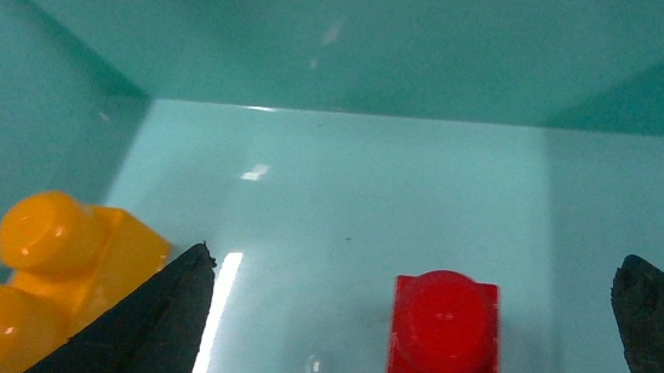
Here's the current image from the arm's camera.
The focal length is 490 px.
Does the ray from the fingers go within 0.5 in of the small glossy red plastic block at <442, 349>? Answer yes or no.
No
